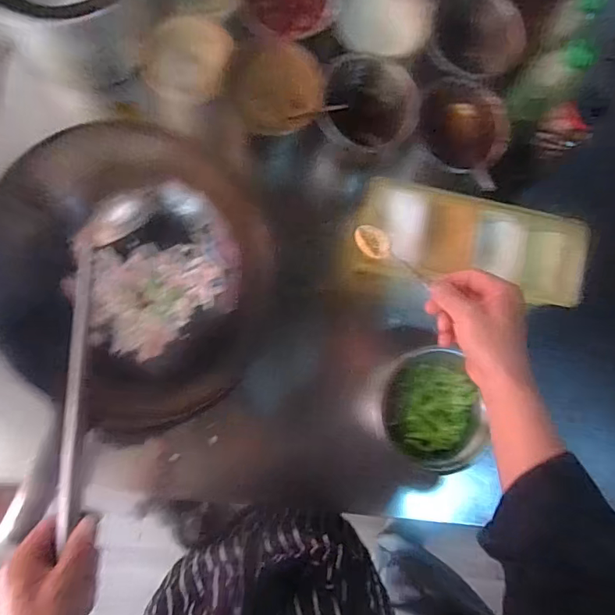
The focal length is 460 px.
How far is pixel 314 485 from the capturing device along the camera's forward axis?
73.8 centimetres

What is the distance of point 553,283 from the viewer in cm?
66.7

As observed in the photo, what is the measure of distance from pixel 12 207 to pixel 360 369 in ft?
1.743

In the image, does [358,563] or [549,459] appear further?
[358,563]

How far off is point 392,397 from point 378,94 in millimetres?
400

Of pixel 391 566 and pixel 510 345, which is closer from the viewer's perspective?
pixel 510 345

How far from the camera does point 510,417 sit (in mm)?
415

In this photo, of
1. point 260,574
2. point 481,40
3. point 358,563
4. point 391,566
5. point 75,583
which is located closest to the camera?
point 75,583

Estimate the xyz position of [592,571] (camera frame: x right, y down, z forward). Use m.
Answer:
(0.226, 0.209, 0.343)

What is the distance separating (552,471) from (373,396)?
252mm

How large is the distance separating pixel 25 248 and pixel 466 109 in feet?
1.996

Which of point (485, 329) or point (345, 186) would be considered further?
point (345, 186)

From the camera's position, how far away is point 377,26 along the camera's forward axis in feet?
2.240

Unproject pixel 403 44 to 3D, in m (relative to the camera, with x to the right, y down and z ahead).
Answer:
(0.138, -0.370, 0.694)

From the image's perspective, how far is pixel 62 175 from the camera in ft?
1.964

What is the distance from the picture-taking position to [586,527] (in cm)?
36.5

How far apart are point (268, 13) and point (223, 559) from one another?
78.9 cm

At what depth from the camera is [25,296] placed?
23.02 inches

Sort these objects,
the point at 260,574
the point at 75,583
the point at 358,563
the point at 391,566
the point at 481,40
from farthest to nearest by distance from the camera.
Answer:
the point at 391,566 > the point at 481,40 > the point at 358,563 > the point at 260,574 > the point at 75,583

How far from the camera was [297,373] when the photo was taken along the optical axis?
704mm

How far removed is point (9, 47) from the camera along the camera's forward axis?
0.655 m

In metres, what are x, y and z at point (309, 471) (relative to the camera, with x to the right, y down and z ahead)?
(0.004, 0.276, 0.745)

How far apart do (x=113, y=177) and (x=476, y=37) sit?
1.790ft
